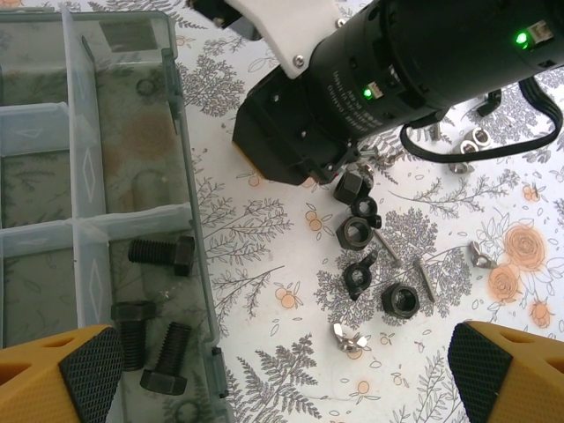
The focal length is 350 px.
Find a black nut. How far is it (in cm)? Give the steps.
Pixel: (400, 299)
Edge pixels: (382, 301), (419, 301)
Size in the image = 419 - 382 = 37 px
Real size ~ 2.6 cm
Distance = focal length * real size / size in the image = 350 * 2.6 / 37 = 24.6 cm
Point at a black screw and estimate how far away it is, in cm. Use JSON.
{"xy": [177, 255], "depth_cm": 22.1}
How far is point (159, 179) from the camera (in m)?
0.259
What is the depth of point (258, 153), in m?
0.223
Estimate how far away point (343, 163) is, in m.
0.191
